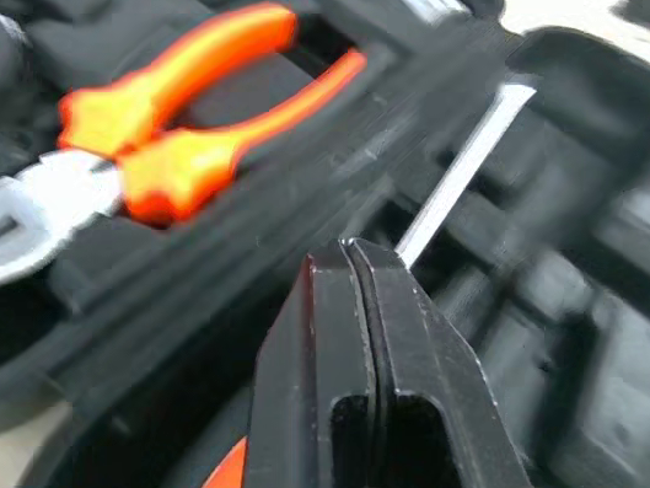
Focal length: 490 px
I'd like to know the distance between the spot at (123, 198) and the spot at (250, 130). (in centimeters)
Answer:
It's about 3.8 cm.
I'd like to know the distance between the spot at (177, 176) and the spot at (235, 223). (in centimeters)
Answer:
It's about 1.8 cm.
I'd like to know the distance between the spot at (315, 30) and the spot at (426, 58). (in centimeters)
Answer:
It's about 4.1 cm.
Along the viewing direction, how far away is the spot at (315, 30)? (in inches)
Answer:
6.6 in, roughly.
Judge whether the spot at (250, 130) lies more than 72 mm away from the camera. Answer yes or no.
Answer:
yes
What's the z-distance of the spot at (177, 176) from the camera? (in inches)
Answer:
Approximately 4.5 in.
